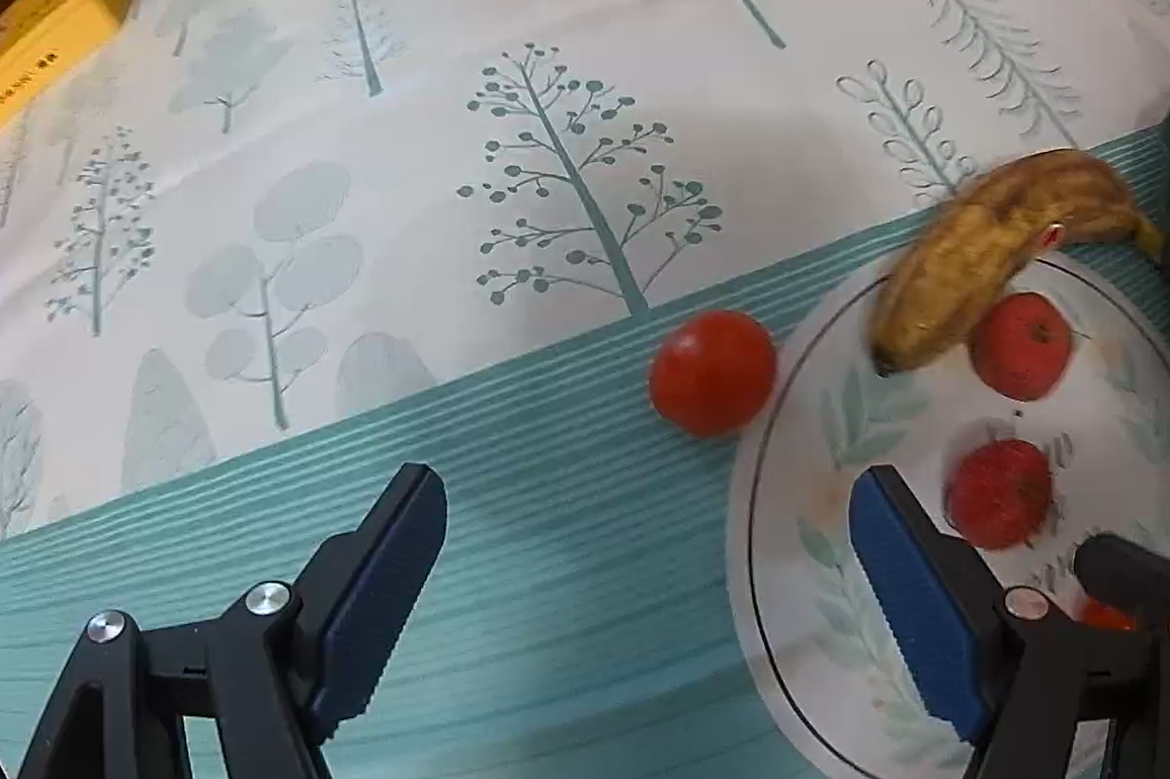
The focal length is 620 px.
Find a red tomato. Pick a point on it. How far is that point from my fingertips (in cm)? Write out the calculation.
Where the fingertips would meet: pixel (639, 473), depth ≈ 13.1 cm
Red tomato: pixel (714, 372), depth ≈ 16.4 cm
Ahead = object depth − fingertip depth = 16.4 − 13.1 = 3.3 cm
Right of the fingertips ≈ 2.0 cm
Down from the fingertips ≈ -1.8 cm
Total distance = √(ahead² + right² + down²) = √(3.3² + 2.0² + (-1.8)²) = 4.3 cm
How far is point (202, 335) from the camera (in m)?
0.198
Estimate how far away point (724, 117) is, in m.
0.226
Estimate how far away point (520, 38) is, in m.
0.244
